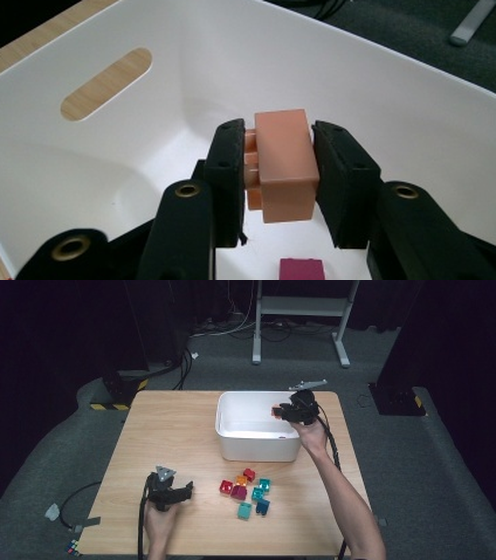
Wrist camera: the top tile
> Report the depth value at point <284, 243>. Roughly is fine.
25 cm
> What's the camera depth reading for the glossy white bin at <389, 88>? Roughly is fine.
16 cm
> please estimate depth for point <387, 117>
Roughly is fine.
18 cm
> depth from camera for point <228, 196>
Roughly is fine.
8 cm
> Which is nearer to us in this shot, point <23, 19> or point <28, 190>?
Point <28, 190>
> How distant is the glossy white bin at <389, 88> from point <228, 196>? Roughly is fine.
13 cm
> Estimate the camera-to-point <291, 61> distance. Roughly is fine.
20 cm
